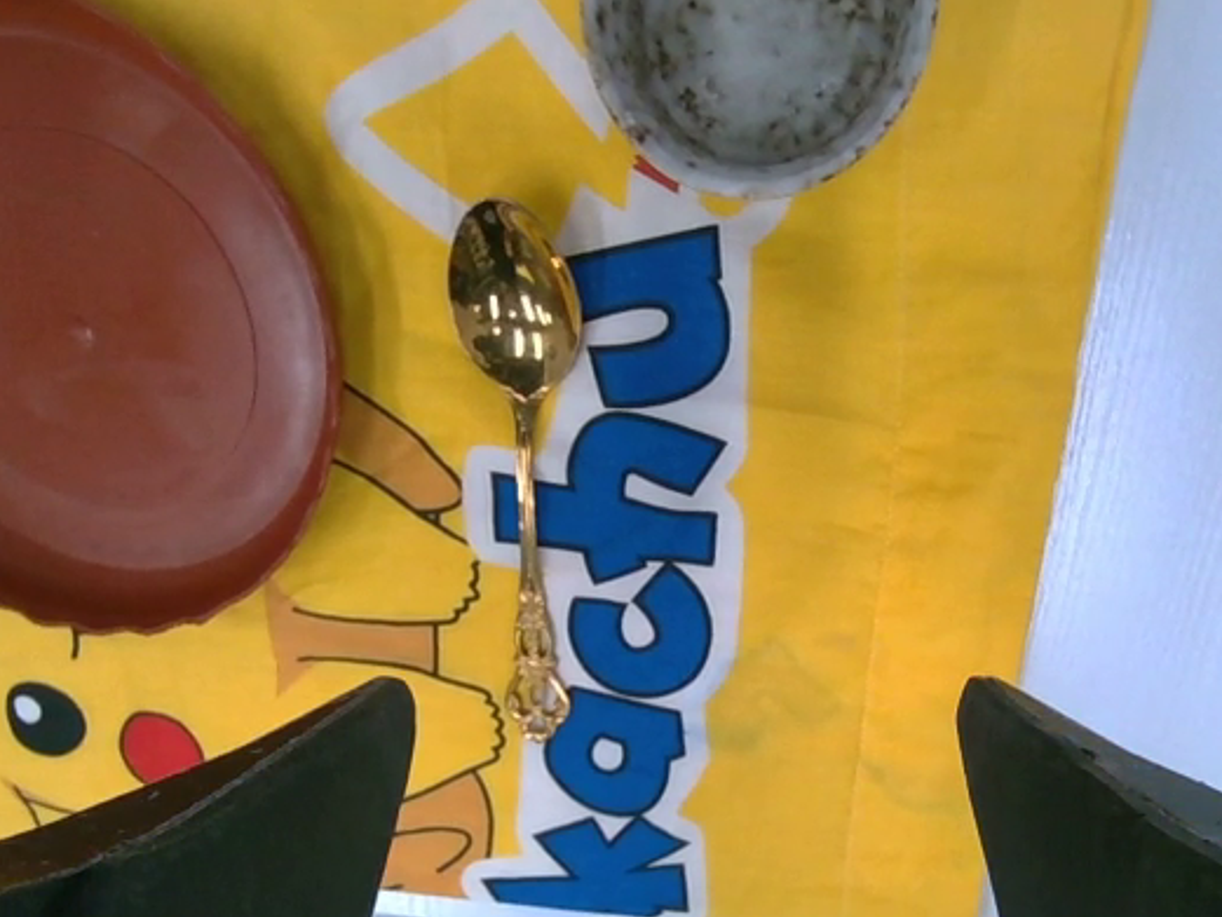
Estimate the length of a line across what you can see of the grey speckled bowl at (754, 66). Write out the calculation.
Real size ≈ 6.5 cm
Edge pixels: (599, 96), (911, 96)
Apparent size = 911 - 599 = 312 px
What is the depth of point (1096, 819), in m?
0.099
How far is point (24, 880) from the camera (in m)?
0.069
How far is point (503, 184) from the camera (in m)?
0.235
